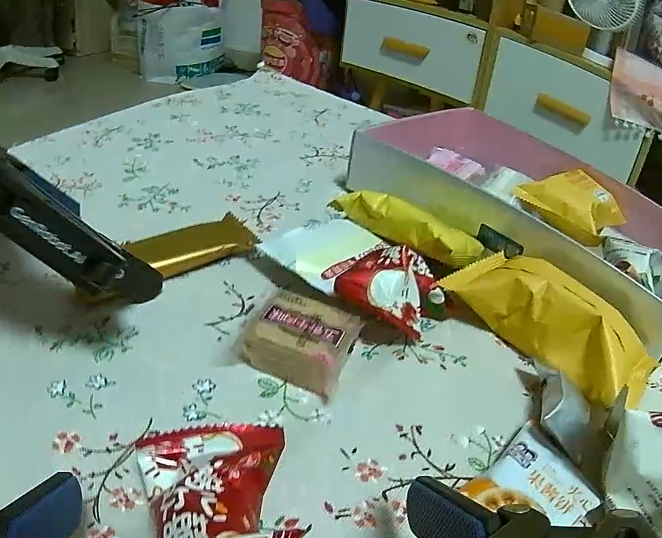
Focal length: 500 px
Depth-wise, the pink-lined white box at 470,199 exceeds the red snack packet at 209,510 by 0.182 metres.
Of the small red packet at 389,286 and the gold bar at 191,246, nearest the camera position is the small red packet.
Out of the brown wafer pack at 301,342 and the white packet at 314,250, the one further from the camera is the white packet.
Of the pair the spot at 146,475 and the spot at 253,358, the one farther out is the spot at 253,358.
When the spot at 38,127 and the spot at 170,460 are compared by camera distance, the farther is the spot at 38,127.
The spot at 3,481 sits 0.144 metres from the camera.
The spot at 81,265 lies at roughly 0.183 metres from the camera.
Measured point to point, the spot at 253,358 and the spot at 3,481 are 0.118 metres apart.
